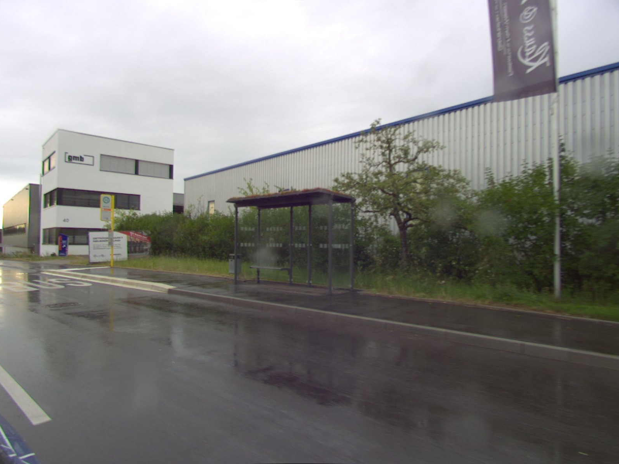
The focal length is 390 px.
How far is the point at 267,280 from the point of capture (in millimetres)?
12920

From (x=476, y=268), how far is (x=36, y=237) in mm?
51525

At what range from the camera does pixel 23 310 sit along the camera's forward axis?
8390 millimetres

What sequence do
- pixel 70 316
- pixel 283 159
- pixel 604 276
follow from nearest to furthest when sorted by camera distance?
pixel 604 276, pixel 283 159, pixel 70 316

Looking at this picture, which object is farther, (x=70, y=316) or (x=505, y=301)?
(x=70, y=316)

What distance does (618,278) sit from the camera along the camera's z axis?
752cm

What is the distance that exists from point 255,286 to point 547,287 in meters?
7.47

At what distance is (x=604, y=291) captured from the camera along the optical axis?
7.54m

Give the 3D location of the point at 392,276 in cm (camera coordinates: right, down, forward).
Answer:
(248, 129, 1158)

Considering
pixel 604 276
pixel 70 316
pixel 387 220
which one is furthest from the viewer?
pixel 70 316

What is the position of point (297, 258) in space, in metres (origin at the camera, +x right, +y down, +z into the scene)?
(-0.44, 0.93, 14.18)

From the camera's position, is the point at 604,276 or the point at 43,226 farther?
the point at 43,226

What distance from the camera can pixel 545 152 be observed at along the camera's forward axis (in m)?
11.5

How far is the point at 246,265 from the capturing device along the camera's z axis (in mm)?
14653

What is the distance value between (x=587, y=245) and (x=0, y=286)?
1770 centimetres

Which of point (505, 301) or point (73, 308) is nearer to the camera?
point (505, 301)

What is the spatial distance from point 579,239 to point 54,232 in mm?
42130

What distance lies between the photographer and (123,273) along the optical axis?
23008 millimetres

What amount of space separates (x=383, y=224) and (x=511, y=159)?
16.8 ft

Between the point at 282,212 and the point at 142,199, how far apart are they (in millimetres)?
32404

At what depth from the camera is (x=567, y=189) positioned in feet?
24.8

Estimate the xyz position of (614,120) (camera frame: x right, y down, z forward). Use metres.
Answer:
(8.07, -2.88, 10.40)

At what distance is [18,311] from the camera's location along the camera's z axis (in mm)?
8211
